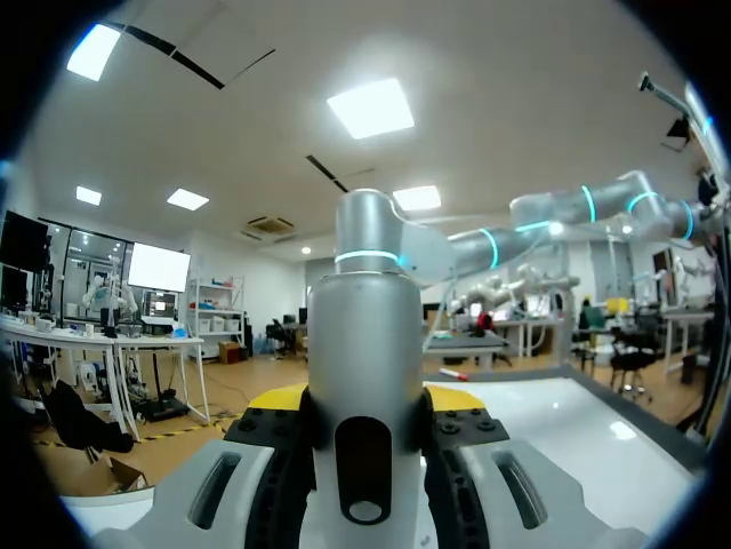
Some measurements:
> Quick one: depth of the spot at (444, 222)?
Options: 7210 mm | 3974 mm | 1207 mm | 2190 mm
3974 mm
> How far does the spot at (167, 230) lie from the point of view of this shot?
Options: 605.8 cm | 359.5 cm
359.5 cm
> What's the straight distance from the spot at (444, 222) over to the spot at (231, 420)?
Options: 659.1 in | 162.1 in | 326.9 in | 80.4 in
162.1 in
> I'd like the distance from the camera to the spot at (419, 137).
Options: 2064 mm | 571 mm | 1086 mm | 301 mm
2064 mm
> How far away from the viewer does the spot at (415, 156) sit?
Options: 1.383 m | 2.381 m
2.381 m
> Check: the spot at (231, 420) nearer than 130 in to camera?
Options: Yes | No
Yes
